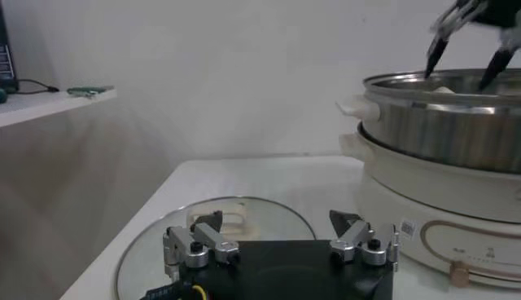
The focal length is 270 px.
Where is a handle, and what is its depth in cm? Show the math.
Position in the image: (356, 108)
Opposite edges: (338, 107), (378, 107)
Size in the image = 378 - 338 = 40 px
True size ≈ 5.2 cm
Depth = focal length * true size / size in the image = 270 * 5.2 / 40 = 35.1 cm
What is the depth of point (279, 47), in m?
0.63
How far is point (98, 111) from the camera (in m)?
0.73
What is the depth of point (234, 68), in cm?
65.8
